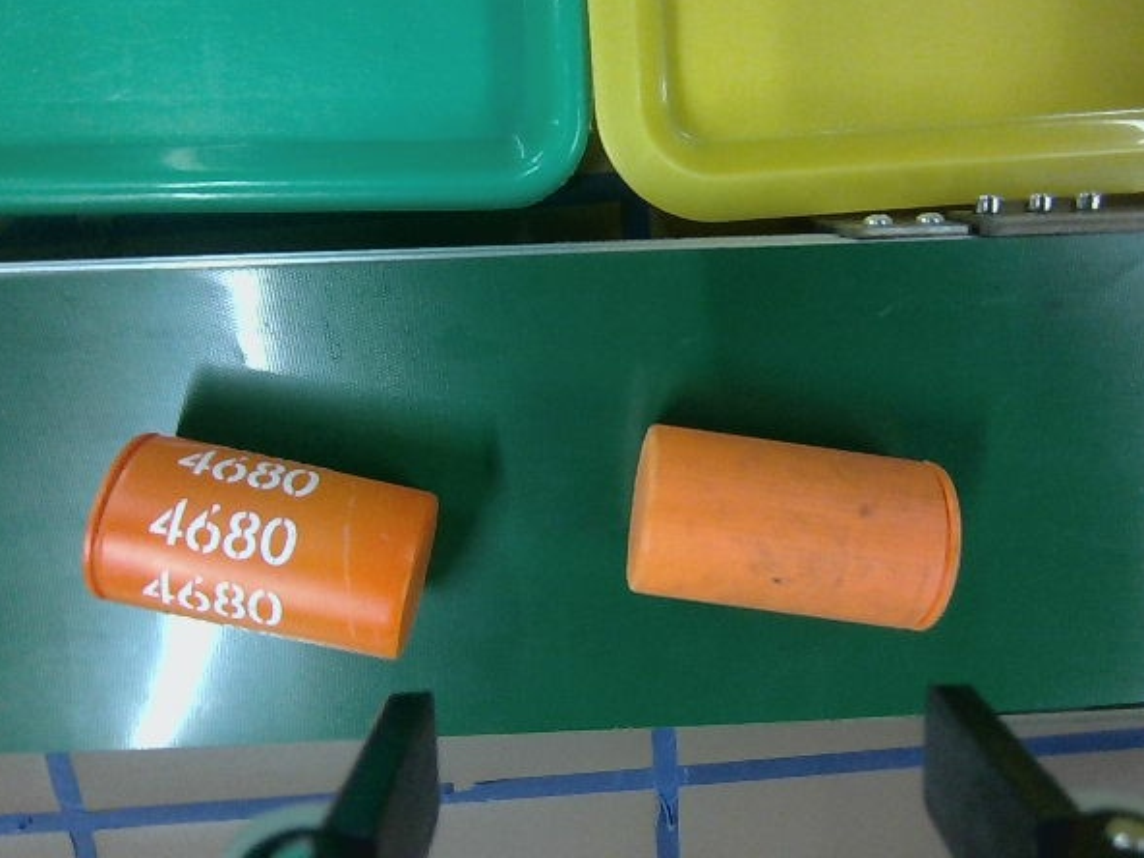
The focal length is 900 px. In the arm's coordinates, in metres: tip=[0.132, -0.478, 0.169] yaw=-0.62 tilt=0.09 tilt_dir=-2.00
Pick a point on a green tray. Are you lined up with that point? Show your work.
Green tray: pixel (495, 379)
Spot straight below the gripper: (649, 557)
Error right in the picture ≈ -0.041 m
Error up in the picture ≈ 0.043 m
Picture right, in the arm's axes = (cos(yaw), sin(yaw)) = (cos(-0.62), sin(-0.62)) = (0.814, -0.581)
Picture up, in the arm's axes = (-sin(yaw), cos(yaw)) = (0.581, 0.814)
Move = error right × picture right + error up × picture up = -0.041 × (0.814, -0.581) + 0.043 × (0.581, 0.814) = (-0.008, 0.059) m
Goal = tip + move = (0.132, -0.478) + (-0.008, 0.059) = (0.124, -0.419) m
Distance to move = √((-0.008)² + 0.059²) = 0.060 m
Lined up (within 0.02 m)? 0.060 ≥ 0.02, so no
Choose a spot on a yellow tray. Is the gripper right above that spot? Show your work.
Yellow tray: pixel (783, 74)
Spot straight below the gripper: (649, 557)
Error right in the picture ≈ 0.051 m
Error up in the picture ≈ 0.131 m
Picture right, in the arm's axes = (cos(yaw), sin(yaw)) = (cos(-0.62), sin(-0.62)) = (0.814, -0.581)
Picture up, in the arm's axes = (-sin(yaw), cos(yaw)) = (0.581, 0.814)
Move = error right × picture right + error up × picture up = 0.051 × (0.814, -0.581) + 0.131 × (0.581, 0.814) = (0.118, 0.077) m
Goal = tip + move = (0.132, -0.478) + (0.118, 0.077) = (0.250, -0.401) m
Distance to move = √(0.118² + 0.077²) = 0.141 m
Lined up (within 0.02 m)? 0.141 ≥ 0.02, so no
